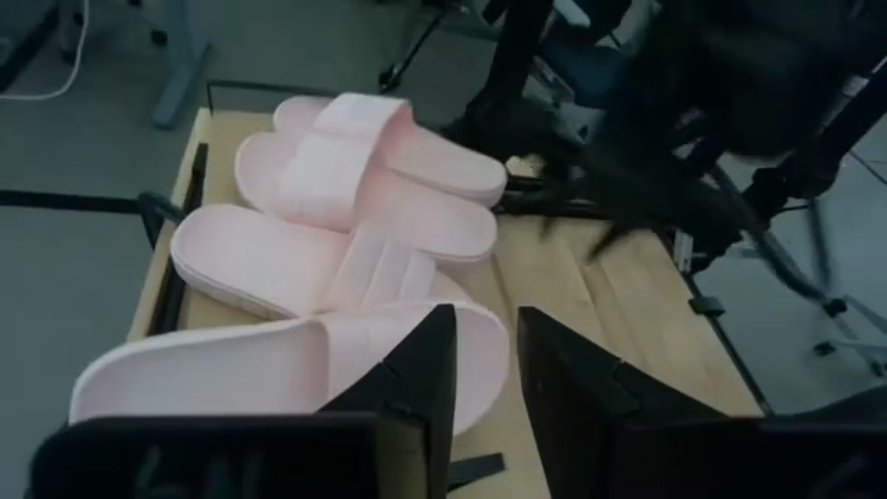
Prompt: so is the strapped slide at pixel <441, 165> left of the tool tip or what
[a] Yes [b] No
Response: [a] Yes

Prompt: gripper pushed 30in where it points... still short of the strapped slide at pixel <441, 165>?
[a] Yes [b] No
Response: [b] No

